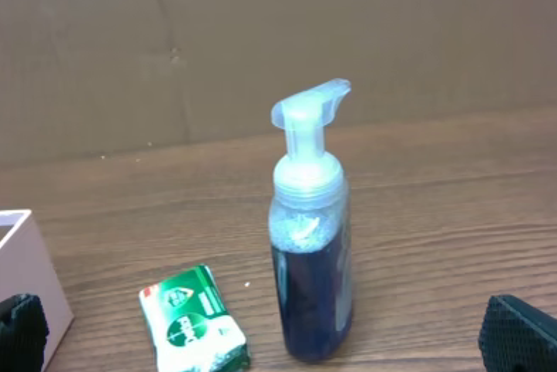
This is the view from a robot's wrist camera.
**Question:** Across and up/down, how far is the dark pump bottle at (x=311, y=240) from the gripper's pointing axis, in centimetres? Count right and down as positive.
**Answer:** 3.0, 8.4

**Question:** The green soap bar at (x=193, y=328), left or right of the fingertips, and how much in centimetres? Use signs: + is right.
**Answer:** -4.3

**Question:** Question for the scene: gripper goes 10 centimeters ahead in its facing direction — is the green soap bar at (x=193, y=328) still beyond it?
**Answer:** Yes.

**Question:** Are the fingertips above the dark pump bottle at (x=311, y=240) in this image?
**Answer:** No.

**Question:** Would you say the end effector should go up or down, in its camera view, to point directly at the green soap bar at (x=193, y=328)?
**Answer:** down

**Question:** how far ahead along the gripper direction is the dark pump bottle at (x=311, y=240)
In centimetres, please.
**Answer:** 14.7

